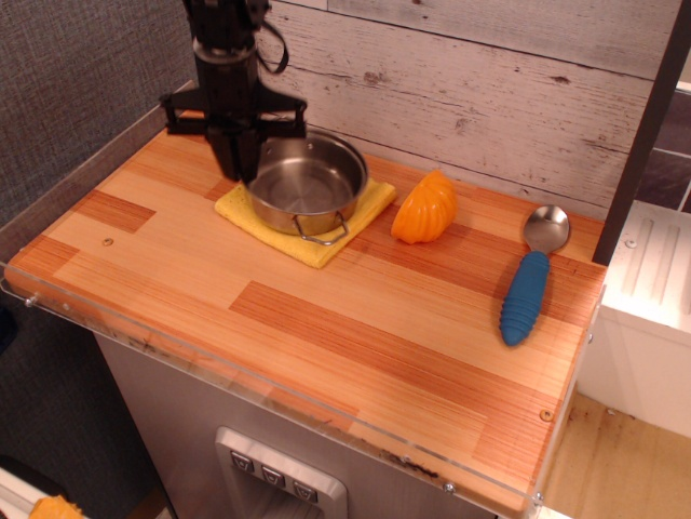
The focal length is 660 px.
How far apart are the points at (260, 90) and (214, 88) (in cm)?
4.0
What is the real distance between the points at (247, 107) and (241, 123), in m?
0.023
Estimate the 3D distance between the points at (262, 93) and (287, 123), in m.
0.027
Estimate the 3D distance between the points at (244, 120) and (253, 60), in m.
0.043
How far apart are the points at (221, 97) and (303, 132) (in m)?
0.063
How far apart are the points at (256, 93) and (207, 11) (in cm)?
7.7
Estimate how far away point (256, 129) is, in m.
0.462
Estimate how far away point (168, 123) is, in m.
0.471
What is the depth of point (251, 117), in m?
0.464
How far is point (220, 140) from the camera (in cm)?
46.8
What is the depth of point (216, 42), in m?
0.414
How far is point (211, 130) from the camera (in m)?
0.463
